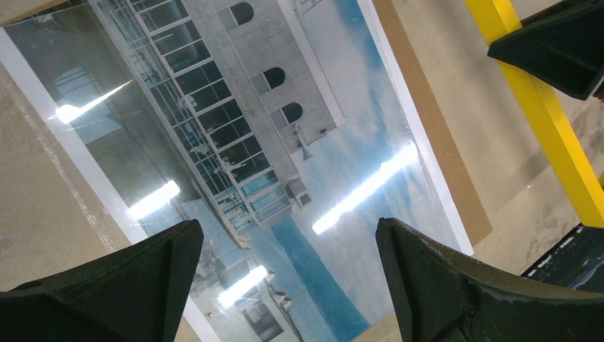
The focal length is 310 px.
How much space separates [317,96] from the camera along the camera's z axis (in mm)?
289

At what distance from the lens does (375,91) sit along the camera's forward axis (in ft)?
1.000

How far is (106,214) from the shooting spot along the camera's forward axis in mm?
254

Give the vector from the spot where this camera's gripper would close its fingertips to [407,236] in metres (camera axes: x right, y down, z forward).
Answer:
(0.047, -0.001, -0.030)

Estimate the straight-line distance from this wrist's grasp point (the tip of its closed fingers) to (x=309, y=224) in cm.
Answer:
15.6

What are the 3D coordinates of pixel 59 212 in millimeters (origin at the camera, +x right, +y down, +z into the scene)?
(-200, 31, 245)

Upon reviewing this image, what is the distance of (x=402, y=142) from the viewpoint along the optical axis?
12.57 inches

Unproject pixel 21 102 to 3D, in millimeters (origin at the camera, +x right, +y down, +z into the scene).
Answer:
(-216, -54, 230)

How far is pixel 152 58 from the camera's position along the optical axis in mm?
248

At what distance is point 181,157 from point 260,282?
0.139 meters

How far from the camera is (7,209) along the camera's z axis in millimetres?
236

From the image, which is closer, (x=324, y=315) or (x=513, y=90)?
(x=513, y=90)

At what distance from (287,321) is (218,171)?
0.545 ft

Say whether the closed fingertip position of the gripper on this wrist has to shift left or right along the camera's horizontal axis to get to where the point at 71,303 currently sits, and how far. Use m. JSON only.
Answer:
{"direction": "left", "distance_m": 0.044}

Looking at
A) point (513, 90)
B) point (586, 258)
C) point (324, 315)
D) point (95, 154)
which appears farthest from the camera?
point (586, 258)

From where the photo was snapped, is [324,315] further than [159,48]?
Yes

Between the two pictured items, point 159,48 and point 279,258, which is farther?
point 279,258

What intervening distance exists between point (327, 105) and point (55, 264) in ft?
0.875

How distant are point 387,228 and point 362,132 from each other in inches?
6.96

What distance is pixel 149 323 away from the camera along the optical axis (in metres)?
0.100

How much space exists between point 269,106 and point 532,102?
0.233 metres

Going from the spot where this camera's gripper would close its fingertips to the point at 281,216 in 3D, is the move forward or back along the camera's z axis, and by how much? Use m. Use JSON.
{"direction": "forward", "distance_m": 0.145}

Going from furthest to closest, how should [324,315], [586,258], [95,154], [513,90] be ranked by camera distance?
[586,258], [324,315], [513,90], [95,154]

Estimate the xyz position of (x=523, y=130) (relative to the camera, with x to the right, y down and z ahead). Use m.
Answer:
(0.262, -0.053, 0.365)

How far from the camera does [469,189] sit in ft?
1.150

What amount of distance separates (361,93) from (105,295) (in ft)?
0.886

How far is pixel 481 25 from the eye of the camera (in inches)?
10.06
